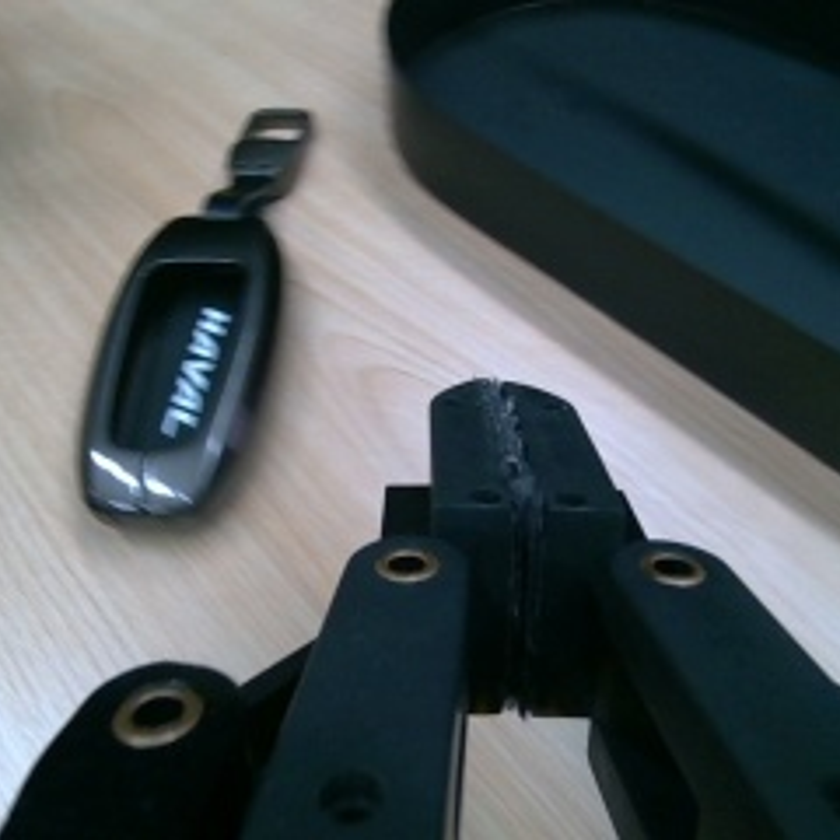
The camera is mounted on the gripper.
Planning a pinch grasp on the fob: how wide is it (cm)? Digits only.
3.7
